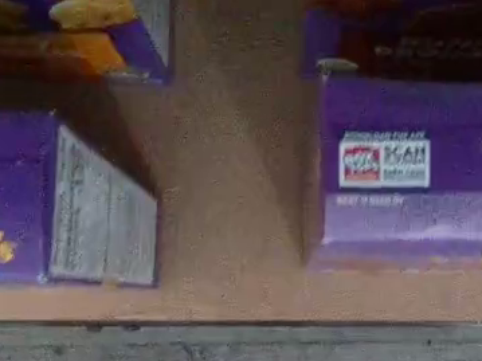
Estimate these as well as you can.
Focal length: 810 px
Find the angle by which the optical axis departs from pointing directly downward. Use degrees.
9
